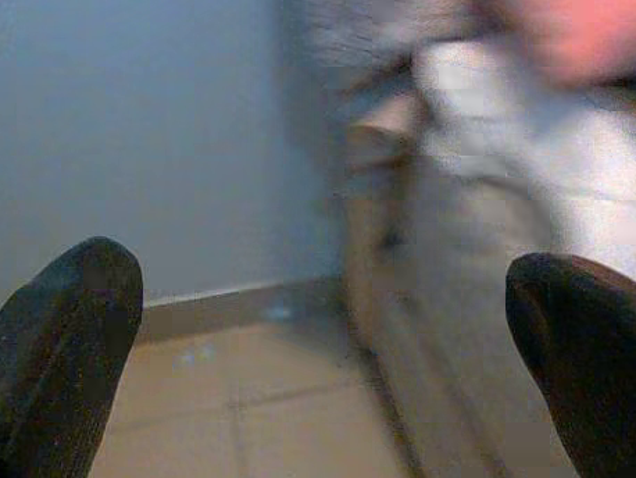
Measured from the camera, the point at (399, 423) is 86.8 cm away.
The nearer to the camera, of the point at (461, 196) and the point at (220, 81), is the point at (461, 196).
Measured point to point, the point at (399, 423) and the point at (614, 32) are 61.2 cm apart.
